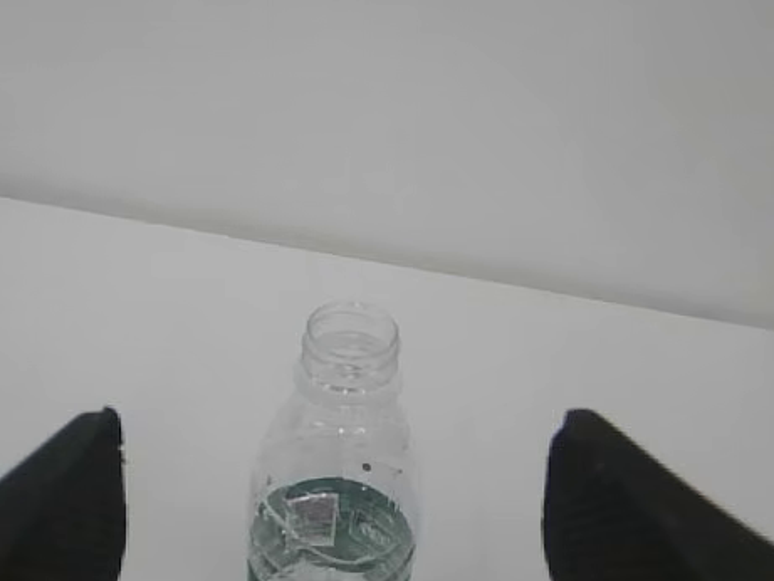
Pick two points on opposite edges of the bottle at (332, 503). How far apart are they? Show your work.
Actual size ≈ 5.6 cm
Edge pixels: (251, 502), (417, 506)
Size in the image = √((417 − 251)² + (506 − 502)²) = 166 px
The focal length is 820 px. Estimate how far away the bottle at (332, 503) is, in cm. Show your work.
Distance = focal length × actual size ÷ size in the image = 820 × 5.6 ÷ 166 = 27.7 cm
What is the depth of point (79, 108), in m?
0.58
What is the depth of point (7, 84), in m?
0.58
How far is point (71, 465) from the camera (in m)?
0.10
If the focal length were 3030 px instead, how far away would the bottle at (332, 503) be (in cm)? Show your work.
Distance = focal length × actual size ÷ size in the image = 3030 × 5.6 ÷ 166 = 102.2 cm
